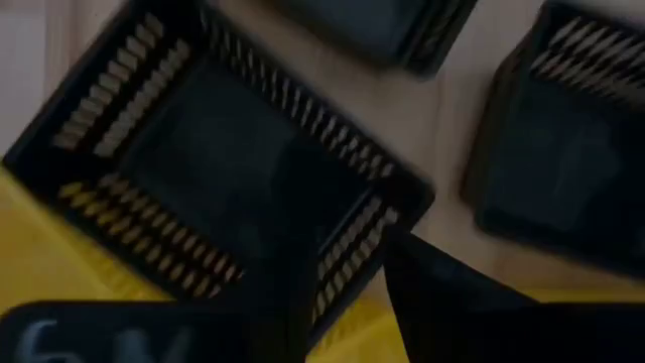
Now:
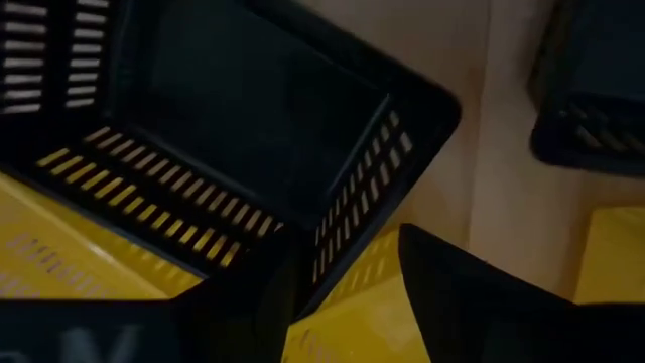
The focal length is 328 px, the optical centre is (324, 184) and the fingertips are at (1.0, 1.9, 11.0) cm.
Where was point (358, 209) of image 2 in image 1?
[350, 265]
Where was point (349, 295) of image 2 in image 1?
[345, 338]
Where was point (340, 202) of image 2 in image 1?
[332, 257]
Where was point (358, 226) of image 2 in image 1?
[351, 278]
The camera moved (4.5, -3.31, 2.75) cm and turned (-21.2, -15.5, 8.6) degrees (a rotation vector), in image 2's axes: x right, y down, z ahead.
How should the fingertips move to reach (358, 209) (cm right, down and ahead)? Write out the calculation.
Same point in image 1: (350, 265)
Lens distortion: small
Without the rotation = (350, 265) rotated by (21.2, 15.5, -8.6) degrees = (446, 131)
Shift in x = 446 - 358 = 88 px
Pixels from centre = 446 - 324 = 122 px
Depth = (focal length * move right - pixels from centre * move ahead) / shift = (328 * 4.5 - 122 * 2.75) / 88 = (1476 - 335.5) / 88 = 1140.5 / 88 = 13.0 cm
Right of the camera = (x - centre x) * depth / focal length = (358 - 324) * 13.0 / 328 = 1.3 cm
Down from the camera = (y - centre y) * depth / focal length = (209 - 184) * 13.0 / 328 = 1.0 cm
Offset = (right, down, depth) - fingertips = (1.3, 1.0, 13.0) - (1.0, 1.9, 11.0) = (0.3, -0.9, 2.0) cm
Would closing now pinch that exact spot? no
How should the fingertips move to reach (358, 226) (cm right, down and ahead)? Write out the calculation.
Same point in image 1: (351, 278)
Lens distortion: small
Without the rotation = (351, 278) rotated by (21.2, 15.5, -8.6) degrees = (448, 144)
Shift in x = 448 - 358 = 90 px
Pixels from centre = 448 - 324 = 124 px
Depth = (focal length * move right - pixels from centre * move ahead) / shift = (328 * 4.5 - 124 * 2.75) / 90 = (1476 - 341) / 90 = 1135 / 90 = 12.6 cm
Right of the camera = (x - centre x) * depth / focal length = (358 - 324) * 12.6 / 328 = 1.3 cm
Down from the camera = (y - centre y) * depth / focal length = (226 - 184) * 12.6 / 328 = 1.6 cm
Offset = (right, down, depth) - fingertips = (1.3, 1.6, 12.6) - (1.0, 1.9, 11.0) = (0.3, -0.3, 1.6) cm
Would closing now pinch that exact spot? no
